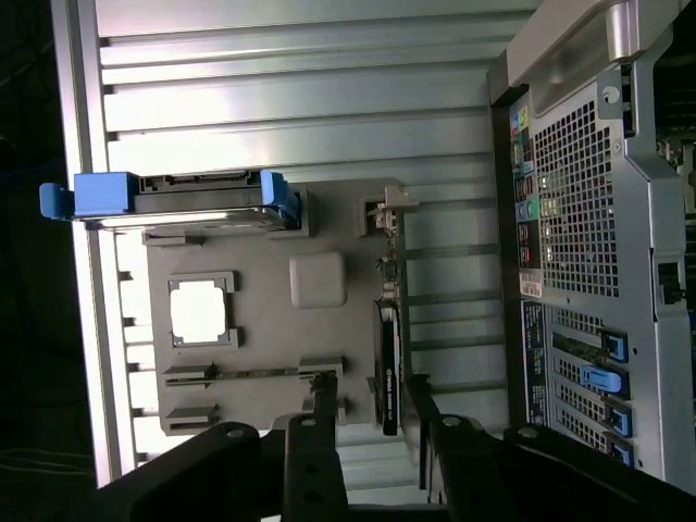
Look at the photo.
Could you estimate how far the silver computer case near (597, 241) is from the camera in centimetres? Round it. 24 centimetres
